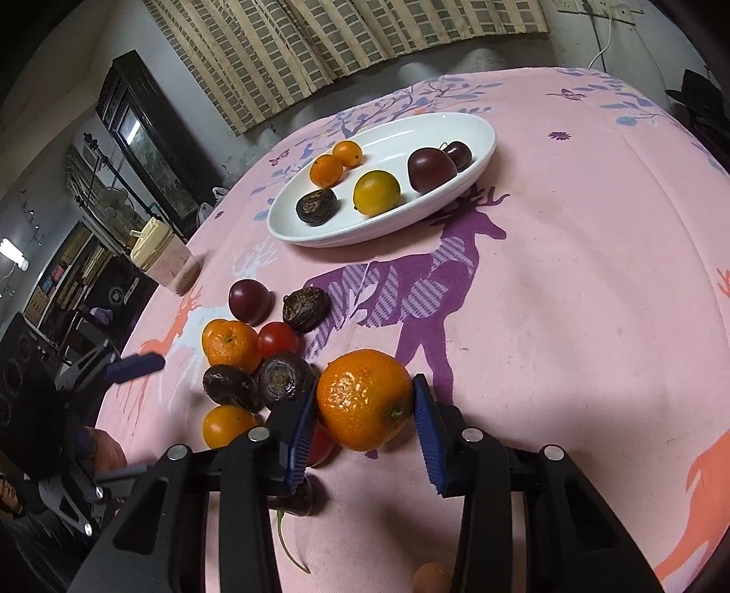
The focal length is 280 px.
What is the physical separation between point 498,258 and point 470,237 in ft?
0.10

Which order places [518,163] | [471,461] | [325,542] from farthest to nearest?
[518,163] → [325,542] → [471,461]

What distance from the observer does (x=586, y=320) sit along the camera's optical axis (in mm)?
111

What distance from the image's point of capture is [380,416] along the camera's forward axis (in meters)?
0.10

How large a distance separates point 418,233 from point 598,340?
148 mm

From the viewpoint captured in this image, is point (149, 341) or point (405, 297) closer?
point (405, 297)

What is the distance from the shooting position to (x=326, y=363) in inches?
7.02

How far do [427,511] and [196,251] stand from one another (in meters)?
0.54

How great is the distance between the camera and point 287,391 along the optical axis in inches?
6.02

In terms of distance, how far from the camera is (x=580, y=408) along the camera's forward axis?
3.63 inches

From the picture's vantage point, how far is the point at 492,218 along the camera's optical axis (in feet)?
0.59

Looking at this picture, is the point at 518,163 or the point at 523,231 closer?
the point at 523,231

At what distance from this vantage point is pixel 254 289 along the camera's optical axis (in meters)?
0.23

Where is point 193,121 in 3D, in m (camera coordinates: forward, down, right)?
(1.120, -1.100, -1.010)

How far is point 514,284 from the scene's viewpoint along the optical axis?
0.14 metres

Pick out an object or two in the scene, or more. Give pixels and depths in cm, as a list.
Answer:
- large orange mandarin (364, 397): 9.8 cm
- pink deer-print cloth (570, 297): 12.2 cm
- white oval plate (475, 137): 23.2 cm
- dark plum (249, 299): 22.3 cm
- cream-lidded cup (158, 256): 32.7 cm

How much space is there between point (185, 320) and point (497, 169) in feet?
1.32

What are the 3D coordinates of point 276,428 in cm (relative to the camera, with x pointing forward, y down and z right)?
(8.2, 3.8, -2.9)
